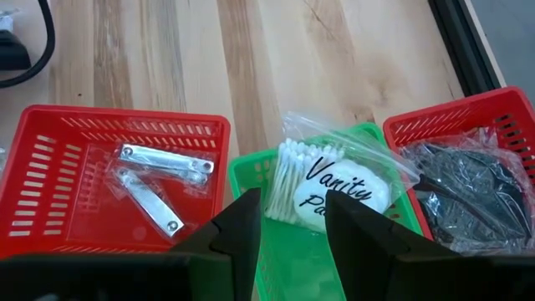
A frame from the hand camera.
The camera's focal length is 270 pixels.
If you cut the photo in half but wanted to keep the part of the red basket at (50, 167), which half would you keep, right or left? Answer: Left
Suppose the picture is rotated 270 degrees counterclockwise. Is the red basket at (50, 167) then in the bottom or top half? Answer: Top
